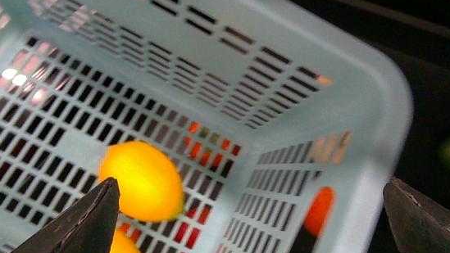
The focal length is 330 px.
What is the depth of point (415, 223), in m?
0.09
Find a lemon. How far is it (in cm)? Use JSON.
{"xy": [148, 177], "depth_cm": 30.8}
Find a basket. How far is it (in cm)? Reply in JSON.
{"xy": [111, 31], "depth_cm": 31.2}
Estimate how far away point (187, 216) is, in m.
0.36
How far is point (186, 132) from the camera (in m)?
0.37
